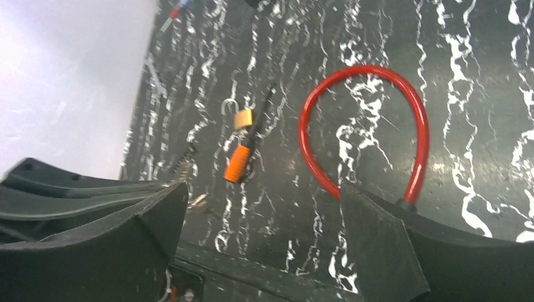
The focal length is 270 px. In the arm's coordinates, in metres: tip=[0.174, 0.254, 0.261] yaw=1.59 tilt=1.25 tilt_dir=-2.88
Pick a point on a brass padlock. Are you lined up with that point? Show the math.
Brass padlock: pixel (244, 116)
Going straight down, the gripper lands at: (374, 213)
Error right in the picture ≈ -0.195 m
Error up in the picture ≈ 0.179 m
Picture right, in the arm's axes = (cos(yaw), sin(yaw)) = (cos(1.59), sin(1.59)) = (-0.019, 1.000)
Picture up, in the arm's axes = (-sin(yaw), cos(yaw)) = (-1.000, -0.019)
Move = error right × picture right + error up × picture up = -0.195 × (-0.019, 1.000) + 0.179 × (-1.000, -0.019) = (-0.175, -0.198) m
Goal = tip + move = (0.174, 0.254) + (-0.175, -0.198) = (-0.001, 0.056) m
Length of the move = √((-0.175)² + (-0.198)²) = 0.264 m
Lined up (within 0.02 m)? 0.264 ≥ 0.02, so no
